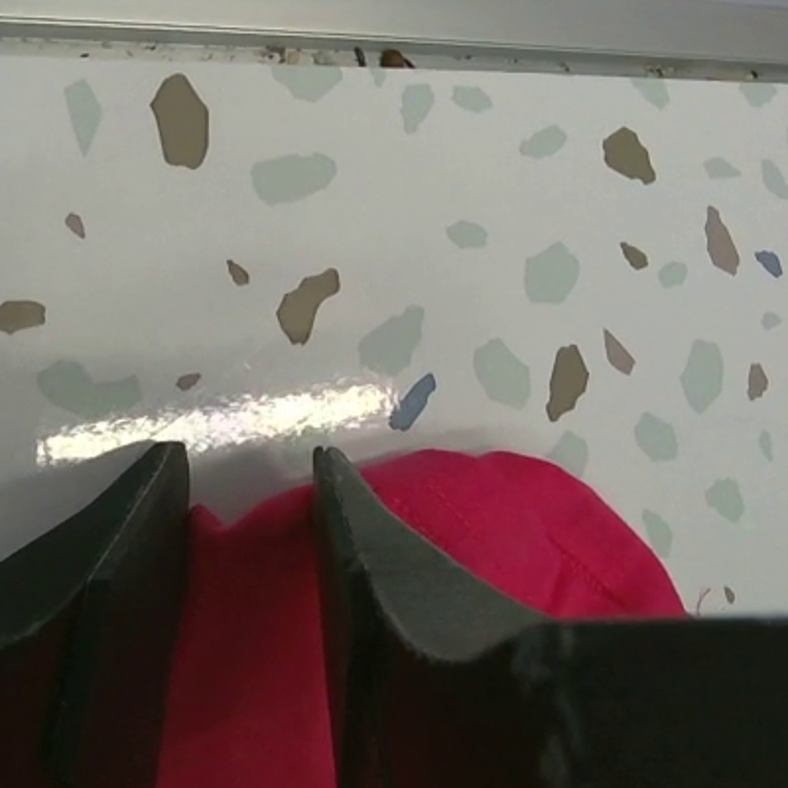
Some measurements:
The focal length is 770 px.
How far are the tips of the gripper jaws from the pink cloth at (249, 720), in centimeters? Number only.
4.8
